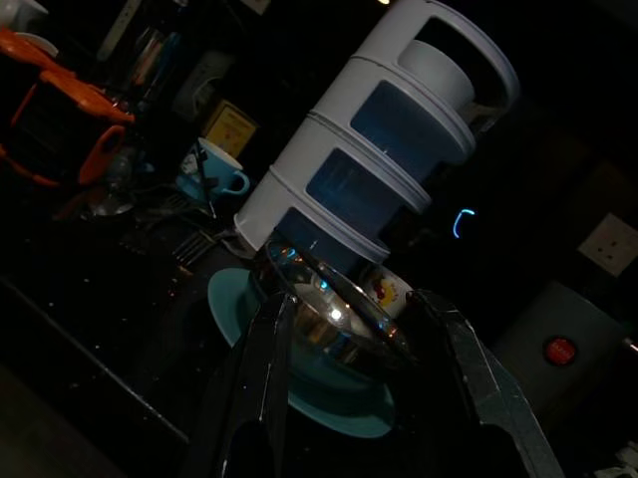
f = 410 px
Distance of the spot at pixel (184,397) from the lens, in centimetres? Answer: about 25.4 cm
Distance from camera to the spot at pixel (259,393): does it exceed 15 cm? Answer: no
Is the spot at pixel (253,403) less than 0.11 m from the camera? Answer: yes
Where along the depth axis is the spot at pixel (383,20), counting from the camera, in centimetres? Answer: about 58.2 cm
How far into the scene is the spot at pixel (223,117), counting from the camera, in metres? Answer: about 0.690 m
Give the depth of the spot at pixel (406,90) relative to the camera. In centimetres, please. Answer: about 54.0 cm
